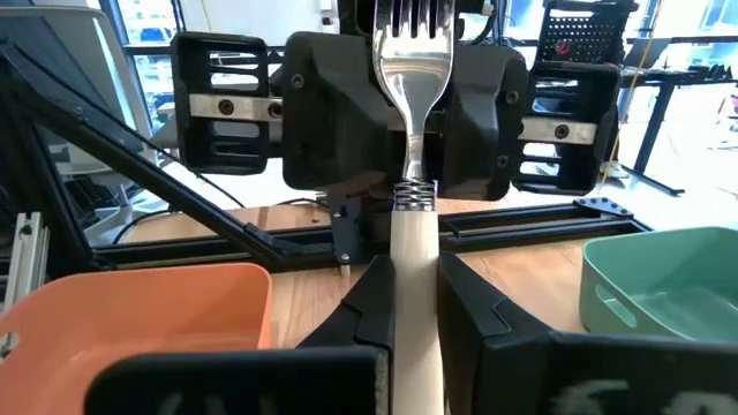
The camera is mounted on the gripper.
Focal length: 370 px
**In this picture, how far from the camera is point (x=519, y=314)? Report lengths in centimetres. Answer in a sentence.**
I'd say 6.9cm.

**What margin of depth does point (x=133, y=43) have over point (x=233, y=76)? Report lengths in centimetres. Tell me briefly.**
266.7cm behind.

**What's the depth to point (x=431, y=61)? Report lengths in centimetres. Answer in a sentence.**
I'd say 11.3cm.

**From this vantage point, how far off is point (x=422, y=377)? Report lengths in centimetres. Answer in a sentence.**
That's 10.1cm.

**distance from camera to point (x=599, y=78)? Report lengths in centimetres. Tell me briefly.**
15.8cm from the camera.

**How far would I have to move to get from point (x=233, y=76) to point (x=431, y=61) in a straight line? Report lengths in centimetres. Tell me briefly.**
roughly 9.3cm

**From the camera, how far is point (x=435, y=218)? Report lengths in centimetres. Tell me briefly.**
Close to 10.6cm.

